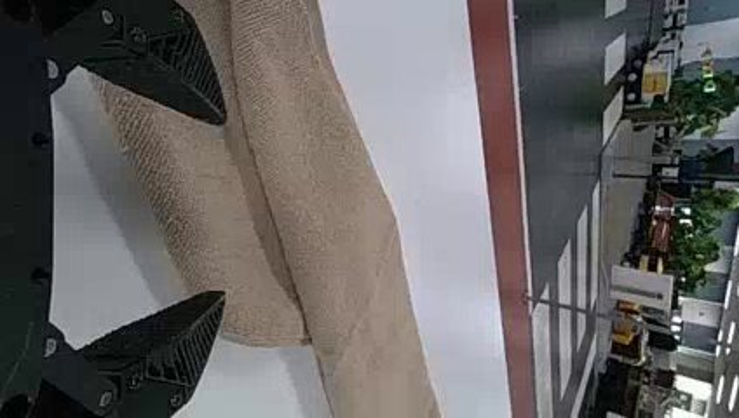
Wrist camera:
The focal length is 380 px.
**Of pixel (670, 223) and pixel (530, 389), which lies nearer to the camera?**
pixel (530, 389)

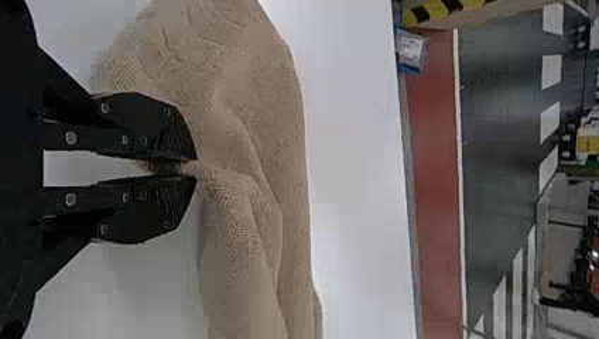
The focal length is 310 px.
**Of pixel (427, 185) and pixel (527, 212), which lies nearer to the camera?**
pixel (427, 185)

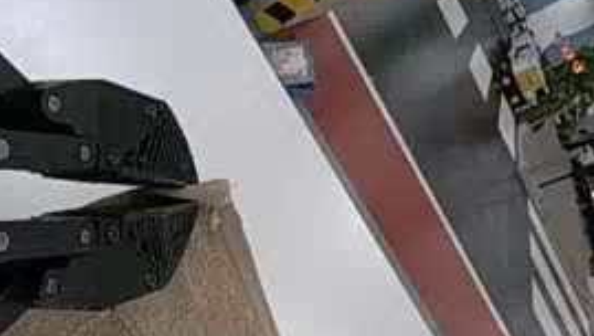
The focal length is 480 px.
**Of pixel (149, 51) and pixel (500, 299), which lies nearer to the camera?**
pixel (149, 51)

